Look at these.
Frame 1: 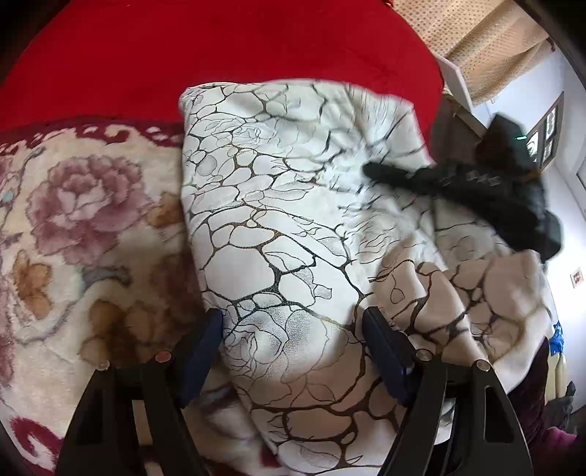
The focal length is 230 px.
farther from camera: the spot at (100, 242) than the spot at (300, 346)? Yes.
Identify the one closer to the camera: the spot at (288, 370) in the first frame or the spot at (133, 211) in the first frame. Of the spot at (288, 370) in the first frame and the spot at (133, 211) in the first frame, the camera is closer to the spot at (288, 370) in the first frame.
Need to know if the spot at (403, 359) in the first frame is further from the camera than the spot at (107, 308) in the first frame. No.
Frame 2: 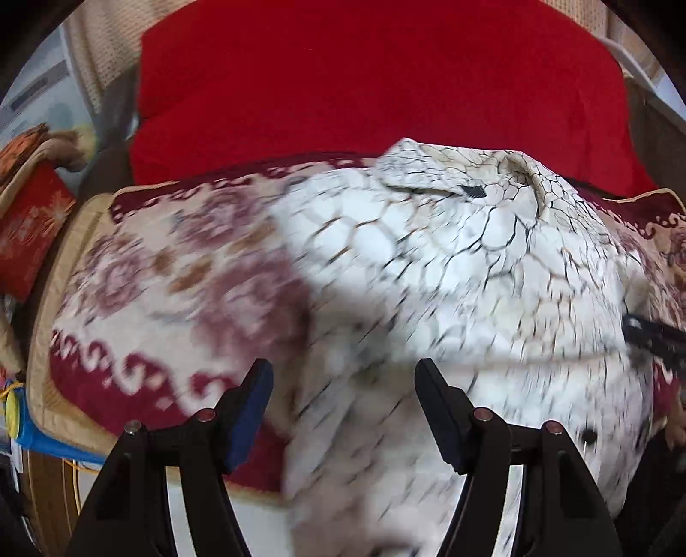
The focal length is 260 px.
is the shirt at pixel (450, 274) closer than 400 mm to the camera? Yes.
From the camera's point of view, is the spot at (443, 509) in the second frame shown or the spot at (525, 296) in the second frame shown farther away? Of the spot at (525, 296) in the second frame shown and the spot at (443, 509) in the second frame shown, the camera is farther from the spot at (525, 296) in the second frame shown.
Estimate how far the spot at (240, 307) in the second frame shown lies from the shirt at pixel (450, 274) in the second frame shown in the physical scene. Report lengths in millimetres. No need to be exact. The Euclidean distance from the shirt at pixel (450, 274) in the second frame shown to the spot at (240, 307) in the second frame shown measures 195 mm.
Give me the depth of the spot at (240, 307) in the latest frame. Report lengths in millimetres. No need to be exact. Measured from the camera, the spot at (240, 307) in the latest frame is 242 mm away.
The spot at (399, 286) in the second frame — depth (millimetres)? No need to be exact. The camera sees the spot at (399, 286) in the second frame at a depth of 208 mm.
